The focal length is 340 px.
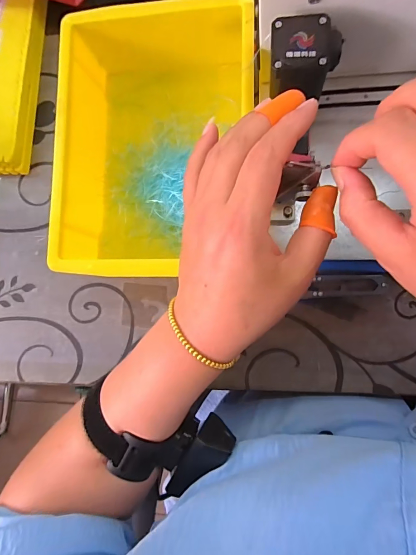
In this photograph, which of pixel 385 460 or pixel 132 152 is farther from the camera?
pixel 132 152

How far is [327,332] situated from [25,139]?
387 mm

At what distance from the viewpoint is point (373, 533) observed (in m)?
0.176

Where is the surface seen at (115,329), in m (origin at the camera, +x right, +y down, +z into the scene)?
(-0.097, 0.054, 0.358)

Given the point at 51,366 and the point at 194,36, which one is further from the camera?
the point at 51,366

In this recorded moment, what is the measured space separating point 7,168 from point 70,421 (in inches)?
11.30

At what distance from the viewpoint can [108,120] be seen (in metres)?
0.373

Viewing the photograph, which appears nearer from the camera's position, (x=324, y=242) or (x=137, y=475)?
(x=324, y=242)

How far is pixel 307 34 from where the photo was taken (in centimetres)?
23.6

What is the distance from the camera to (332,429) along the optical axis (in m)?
0.309

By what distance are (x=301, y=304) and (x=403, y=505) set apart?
0.171m

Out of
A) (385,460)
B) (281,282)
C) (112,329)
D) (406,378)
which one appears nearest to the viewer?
(281,282)

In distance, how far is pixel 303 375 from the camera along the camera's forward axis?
1.071 ft

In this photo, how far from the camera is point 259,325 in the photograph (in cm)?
20.0

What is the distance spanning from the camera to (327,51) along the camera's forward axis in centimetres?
23.3

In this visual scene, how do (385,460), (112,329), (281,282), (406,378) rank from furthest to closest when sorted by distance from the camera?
(112,329) > (406,378) > (385,460) > (281,282)

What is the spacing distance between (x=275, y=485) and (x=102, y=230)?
0.281m

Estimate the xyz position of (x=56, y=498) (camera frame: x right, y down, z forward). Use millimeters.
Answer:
(-110, 161, 252)

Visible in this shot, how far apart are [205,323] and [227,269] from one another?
0.040m

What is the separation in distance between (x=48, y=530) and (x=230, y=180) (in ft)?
0.847

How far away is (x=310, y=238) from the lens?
0.635 feet

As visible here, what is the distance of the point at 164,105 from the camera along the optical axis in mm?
369

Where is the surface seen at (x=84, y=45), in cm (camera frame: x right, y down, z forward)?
(-12.4, -23.1, 33.4)
